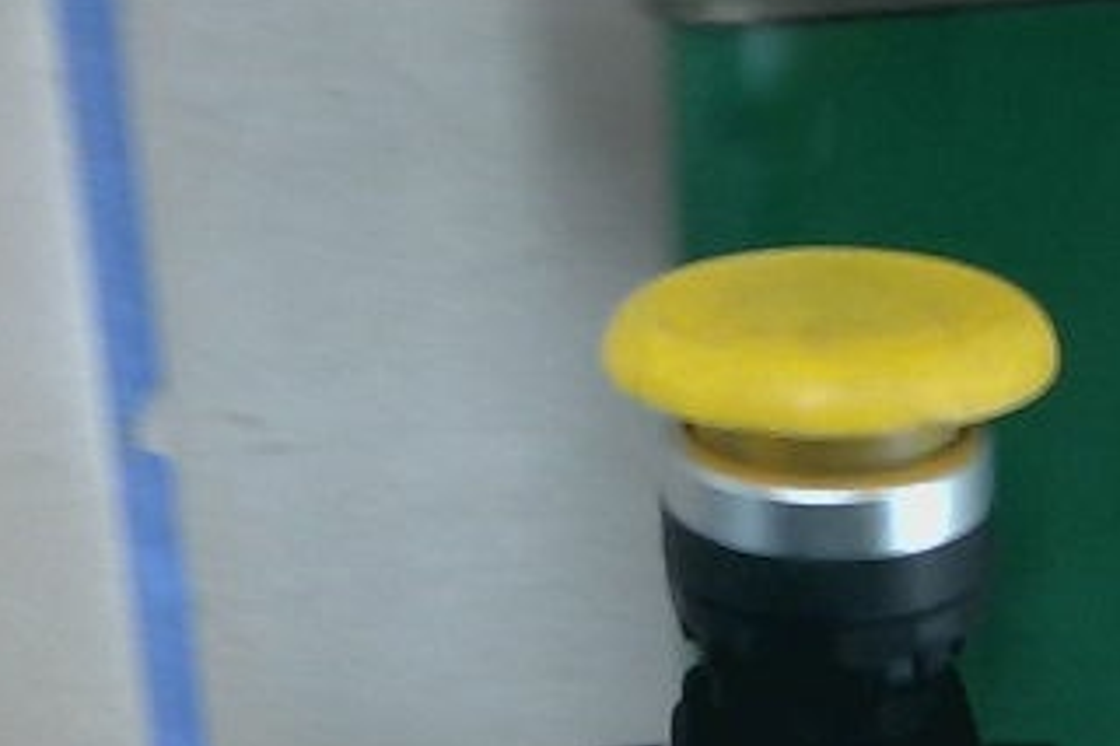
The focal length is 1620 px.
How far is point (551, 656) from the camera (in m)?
0.297
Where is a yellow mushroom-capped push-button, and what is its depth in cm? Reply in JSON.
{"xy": [782, 344], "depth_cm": 14.3}
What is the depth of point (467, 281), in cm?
27.2
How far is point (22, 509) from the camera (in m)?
0.282
